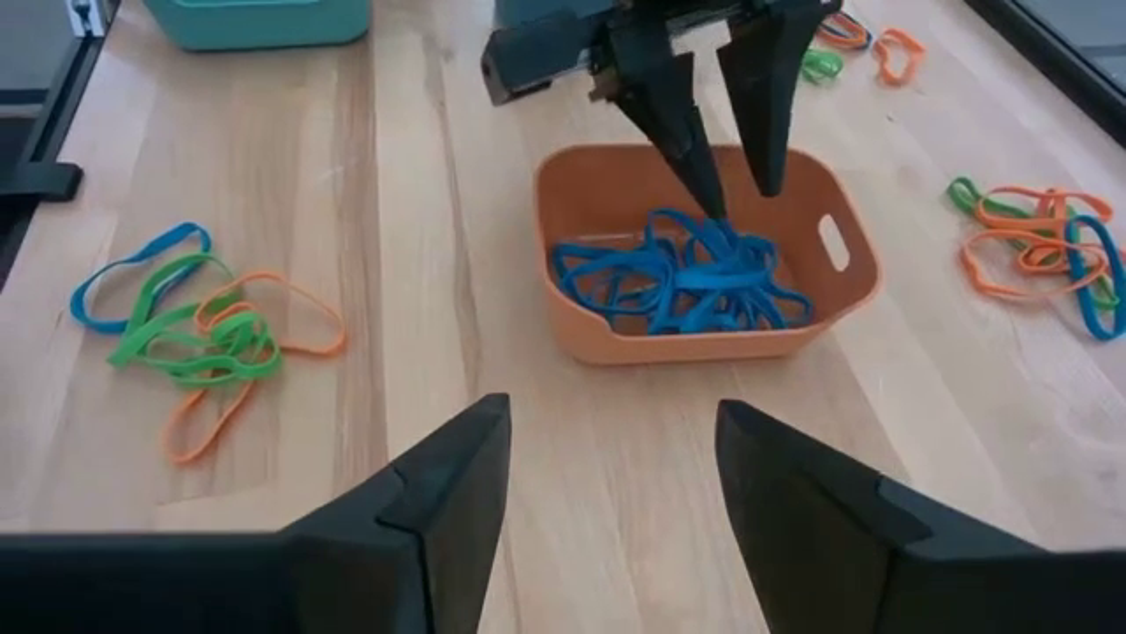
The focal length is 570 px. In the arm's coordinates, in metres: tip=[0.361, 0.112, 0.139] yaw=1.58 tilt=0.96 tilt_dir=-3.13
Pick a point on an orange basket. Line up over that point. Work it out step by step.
Orange basket: pixel (604, 184)
Where the gripper would land: (590, 573)
Gap right in the image ≈ 0.010 m
Gap up in the image ≈ 0.182 m
Image right, in the arm's axes = (cos(yaw), sin(yaw)) = (cos(1.58), sin(1.58)) = (-0.009, 1.000)
Image up, in the arm's axes = (-sin(yaw), cos(yaw)) = (-1.000, -0.009)
Move = gap right × image right + gap up × image up = 0.010 × (-0.009, 1.000) + 0.182 × (-1.000, -0.009) = (-0.182, 0.008) m
New position = tip + move = (0.361, 0.112) + (-0.182, 0.008) = (0.179, 0.120) m
Distance to move = √((-0.182)² + 0.008²) = 0.182 m
Lined up before moving (within 0.02 m)? 0.182 ≥ 0.02, so no
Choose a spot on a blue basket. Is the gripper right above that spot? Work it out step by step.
Blue basket: pixel (208, 25)
Where the gripper would land: (590, 573)
Gap right in the image ≈ -0.251 m
Gap up in the image ≈ 0.327 m
Image right, in the arm's axes = (cos(yaw), sin(yaw)) = (cos(1.58), sin(1.58)) = (-0.009, 1.000)
Image up, in the arm's axes = (-sin(yaw), cos(yaw)) = (-1.000, -0.009)
Move = gap right × image right + gap up × image up = -0.251 × (-0.009, 1.000) + 0.327 × (-1.000, -0.009) = (-0.325, -0.254) m
New position = tip + move = (0.361, 0.112) + (-0.325, -0.254) = (0.036, -0.142) m
Distance to move = √((-0.325)² + (-0.254)²) = 0.412 m
Lined up (within 0.02 m)? 0.412 ≥ 0.02, so no
